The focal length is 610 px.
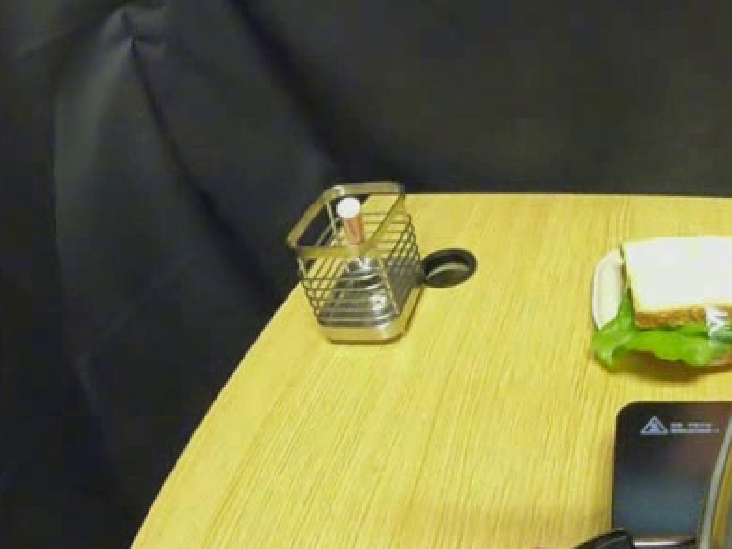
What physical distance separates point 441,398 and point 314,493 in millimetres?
117

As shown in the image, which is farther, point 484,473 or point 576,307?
point 576,307

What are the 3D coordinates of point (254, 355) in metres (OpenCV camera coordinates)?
(-0.098, 0.074, 0.501)

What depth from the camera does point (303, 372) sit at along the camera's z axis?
0.466 m

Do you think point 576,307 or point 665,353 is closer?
point 665,353

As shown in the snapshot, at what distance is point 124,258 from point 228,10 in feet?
1.161

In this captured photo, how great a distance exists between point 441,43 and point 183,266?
1.421ft

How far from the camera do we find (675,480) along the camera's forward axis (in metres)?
0.244

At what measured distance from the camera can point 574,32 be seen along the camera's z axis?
54.3 centimetres

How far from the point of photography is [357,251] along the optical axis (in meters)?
0.423

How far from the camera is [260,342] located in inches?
20.28

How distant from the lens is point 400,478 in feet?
1.156

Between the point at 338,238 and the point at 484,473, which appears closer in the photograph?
the point at 484,473

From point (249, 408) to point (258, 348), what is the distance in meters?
0.076

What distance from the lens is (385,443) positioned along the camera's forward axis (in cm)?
38.2

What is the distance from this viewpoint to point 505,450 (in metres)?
0.350

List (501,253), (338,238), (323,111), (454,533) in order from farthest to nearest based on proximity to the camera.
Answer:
(323,111) → (501,253) → (338,238) → (454,533)

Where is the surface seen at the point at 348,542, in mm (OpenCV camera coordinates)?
(-24, 173, 322)

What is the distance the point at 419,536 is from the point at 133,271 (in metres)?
0.543

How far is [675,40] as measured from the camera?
49.9cm

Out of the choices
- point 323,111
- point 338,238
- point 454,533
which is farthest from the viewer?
point 323,111

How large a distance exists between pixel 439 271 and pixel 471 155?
0.233 meters

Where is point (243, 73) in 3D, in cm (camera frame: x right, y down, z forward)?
(-17.8, -27.8, 72.1)
